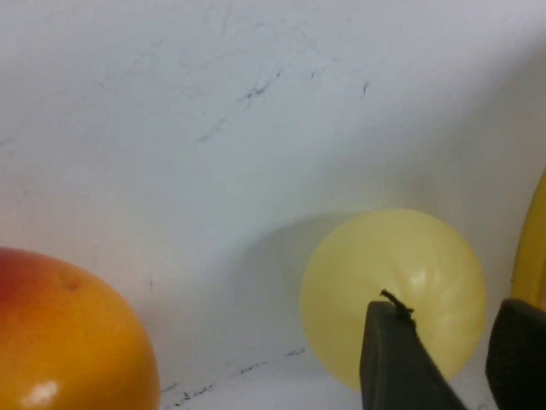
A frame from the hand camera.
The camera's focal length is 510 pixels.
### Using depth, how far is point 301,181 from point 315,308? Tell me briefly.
About 1.6 inches, straight-line.

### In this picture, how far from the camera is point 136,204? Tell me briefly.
Approximately 6.3 inches.

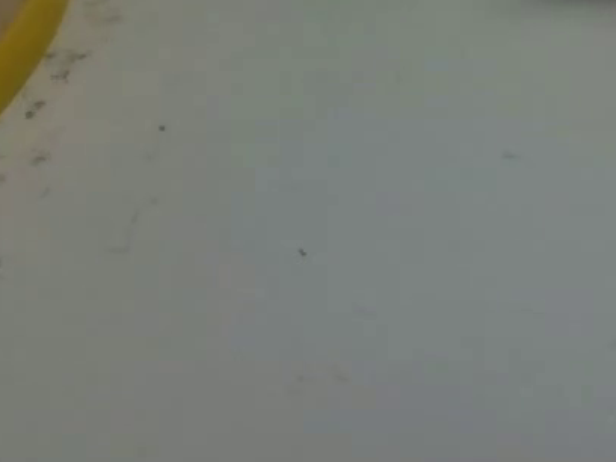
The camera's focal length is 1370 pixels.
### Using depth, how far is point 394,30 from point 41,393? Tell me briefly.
About 5.1 inches, straight-line.

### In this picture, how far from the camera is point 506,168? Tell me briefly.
Approximately 12.5 inches.

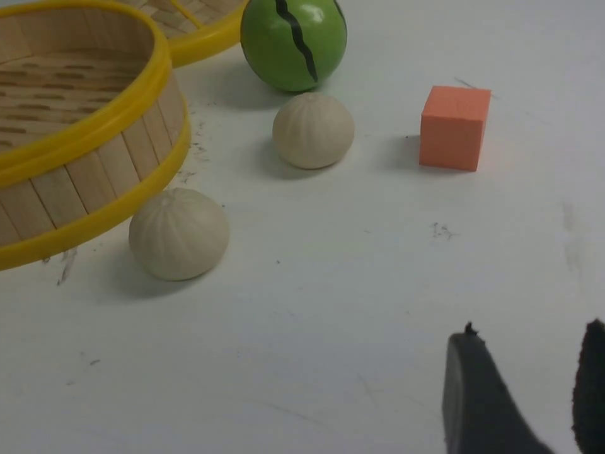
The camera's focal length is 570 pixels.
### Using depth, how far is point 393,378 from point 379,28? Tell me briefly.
About 13.5 inches, straight-line.

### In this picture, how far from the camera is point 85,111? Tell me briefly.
Approximately 15.7 inches.

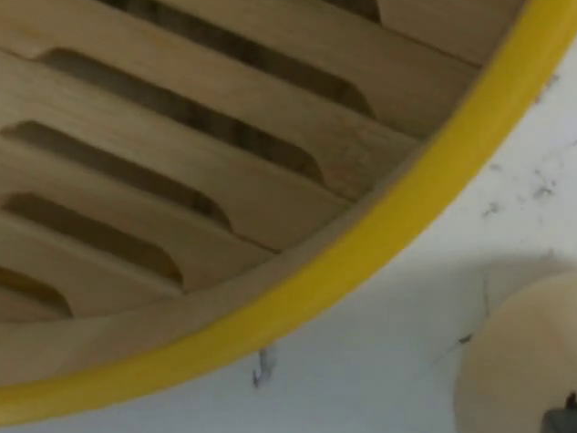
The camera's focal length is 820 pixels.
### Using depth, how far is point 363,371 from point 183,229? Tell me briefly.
About 2.4 inches, straight-line.

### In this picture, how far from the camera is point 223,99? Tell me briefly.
Approximately 5.8 inches.

